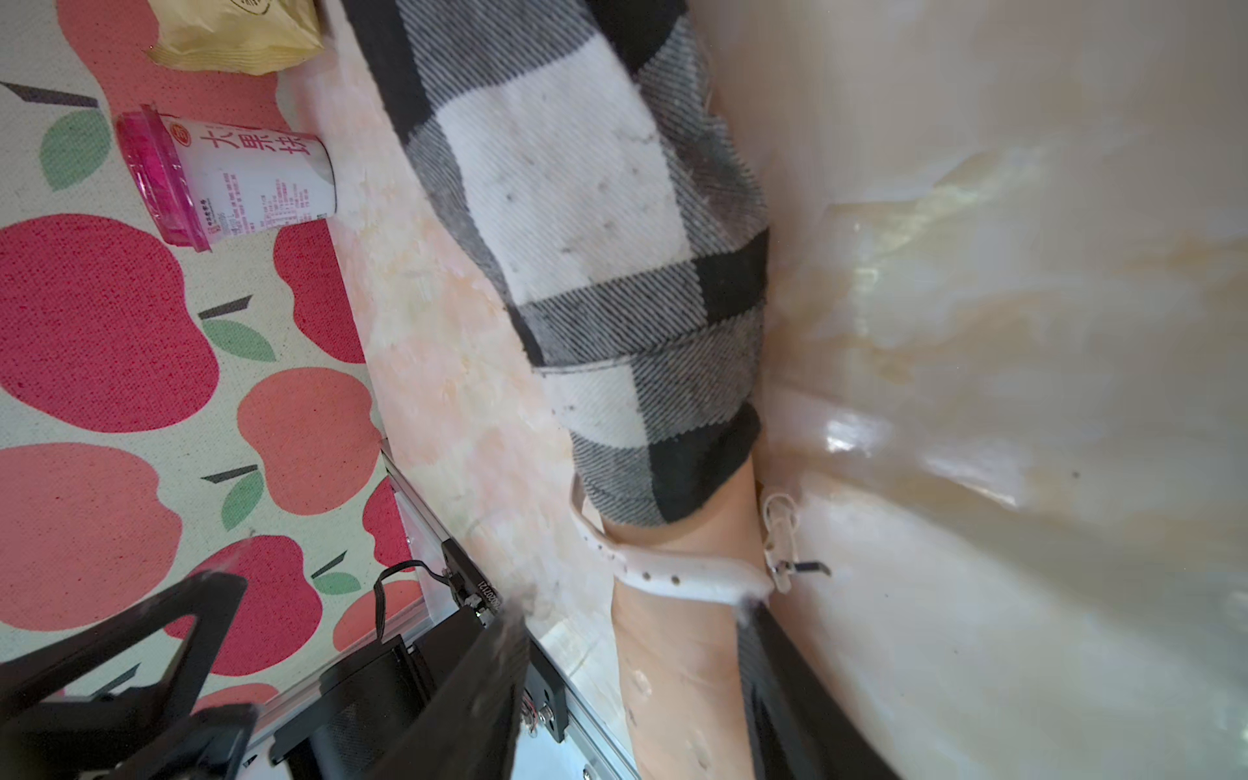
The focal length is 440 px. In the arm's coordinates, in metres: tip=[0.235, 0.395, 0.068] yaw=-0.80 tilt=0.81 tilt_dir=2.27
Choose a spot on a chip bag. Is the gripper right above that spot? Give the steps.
Chip bag: at (240, 36)
Spot straight below the gripper: (662, 600)
Gap right in the picture ≈ -0.389 m
Gap up in the picture ≈ 0.167 m
Picture right, in the arm's axes = (cos(yaw), sin(yaw)) = (cos(-0.80), sin(-0.80)) = (0.697, -0.717)
Picture up, in the arm's axes = (-sin(yaw), cos(yaw)) = (0.717, 0.697)
Move = gap right × picture right + gap up × picture up = -0.389 × (0.697, -0.717) + 0.167 × (0.717, 0.697) = (-0.151, 0.395) m
Goal = tip + move = (0.235, 0.395) + (-0.151, 0.395) = (0.084, 0.790) m
Length of the move = √((-0.151)² + 0.395²) = 0.423 m
Lined up (within 0.02 m)? 0.423 ≥ 0.02, so no
